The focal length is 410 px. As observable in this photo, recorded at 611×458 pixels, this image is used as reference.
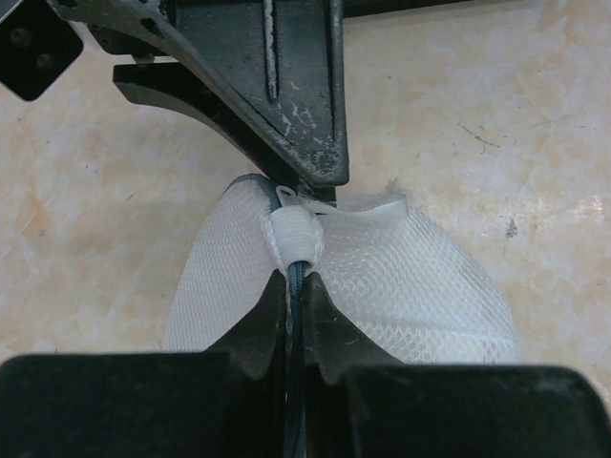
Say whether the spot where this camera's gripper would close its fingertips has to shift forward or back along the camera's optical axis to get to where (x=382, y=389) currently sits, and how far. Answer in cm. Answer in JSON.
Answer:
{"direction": "back", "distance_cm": 11.7}

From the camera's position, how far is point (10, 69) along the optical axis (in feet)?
0.582

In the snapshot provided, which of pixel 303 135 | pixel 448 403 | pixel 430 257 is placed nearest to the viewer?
pixel 448 403

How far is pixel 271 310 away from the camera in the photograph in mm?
105

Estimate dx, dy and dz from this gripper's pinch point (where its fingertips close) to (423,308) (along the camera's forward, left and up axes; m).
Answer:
(0.013, -0.049, -0.012)

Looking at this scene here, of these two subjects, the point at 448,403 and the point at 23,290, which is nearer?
the point at 448,403

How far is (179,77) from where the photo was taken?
0.186 meters

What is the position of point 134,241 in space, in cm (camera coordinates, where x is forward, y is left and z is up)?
(31.8, 13.4, -1.0)

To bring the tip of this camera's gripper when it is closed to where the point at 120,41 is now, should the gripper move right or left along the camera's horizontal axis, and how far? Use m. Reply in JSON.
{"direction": "left", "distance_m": 0.076}

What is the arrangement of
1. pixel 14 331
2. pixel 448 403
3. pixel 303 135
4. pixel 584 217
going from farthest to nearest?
pixel 14 331
pixel 584 217
pixel 303 135
pixel 448 403

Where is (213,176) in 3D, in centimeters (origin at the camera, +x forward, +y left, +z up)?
(32.0, 7.2, 4.1)

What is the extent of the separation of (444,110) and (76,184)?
0.302 m

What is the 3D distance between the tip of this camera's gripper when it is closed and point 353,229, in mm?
37

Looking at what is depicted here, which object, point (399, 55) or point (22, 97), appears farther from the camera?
point (399, 55)

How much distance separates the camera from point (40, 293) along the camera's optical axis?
1.056 feet

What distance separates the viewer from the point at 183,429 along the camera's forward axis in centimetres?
3.0

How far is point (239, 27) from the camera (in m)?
0.140

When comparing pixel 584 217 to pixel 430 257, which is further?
pixel 584 217

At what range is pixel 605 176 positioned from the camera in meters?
0.262

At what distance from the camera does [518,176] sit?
0.273 metres

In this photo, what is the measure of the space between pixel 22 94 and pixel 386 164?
218 millimetres

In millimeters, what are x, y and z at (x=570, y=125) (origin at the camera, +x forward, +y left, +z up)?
(276, -177, 69)

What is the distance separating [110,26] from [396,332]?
0.153 m

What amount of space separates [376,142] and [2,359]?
1.085ft

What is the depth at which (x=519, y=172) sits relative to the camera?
274 millimetres

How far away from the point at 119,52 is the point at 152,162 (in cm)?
16.0

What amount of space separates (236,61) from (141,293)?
219 mm
